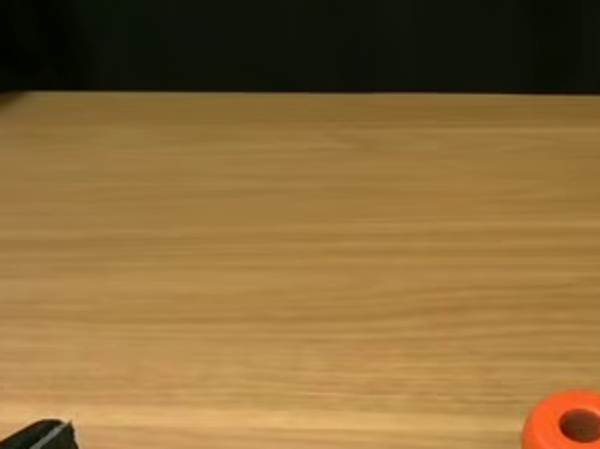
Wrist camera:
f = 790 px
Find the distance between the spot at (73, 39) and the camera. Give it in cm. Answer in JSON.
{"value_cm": 72.3}
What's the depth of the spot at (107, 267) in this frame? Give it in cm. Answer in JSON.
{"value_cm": 44.4}
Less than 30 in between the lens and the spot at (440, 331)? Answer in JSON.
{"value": true}
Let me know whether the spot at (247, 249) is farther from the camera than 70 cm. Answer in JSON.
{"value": false}
